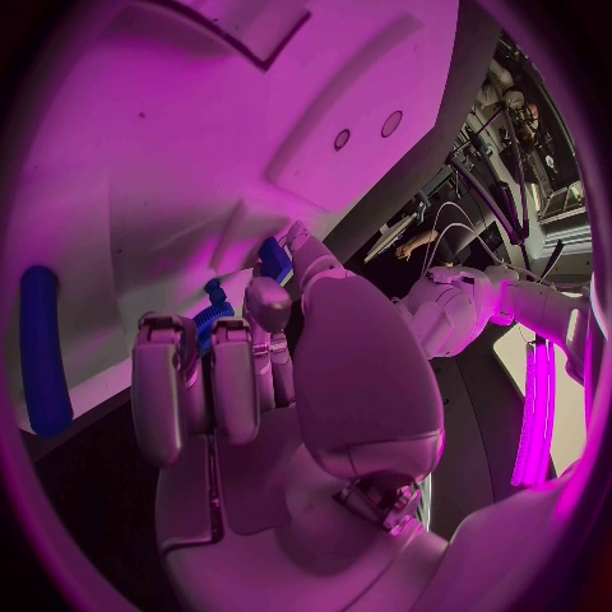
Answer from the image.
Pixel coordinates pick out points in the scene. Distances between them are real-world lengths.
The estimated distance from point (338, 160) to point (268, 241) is 3 inches.
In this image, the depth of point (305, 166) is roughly 3 inches.
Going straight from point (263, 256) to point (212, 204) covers 2 inches.
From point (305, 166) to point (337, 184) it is 2 inches.
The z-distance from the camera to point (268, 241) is 5 inches.
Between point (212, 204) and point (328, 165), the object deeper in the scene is point (328, 165).
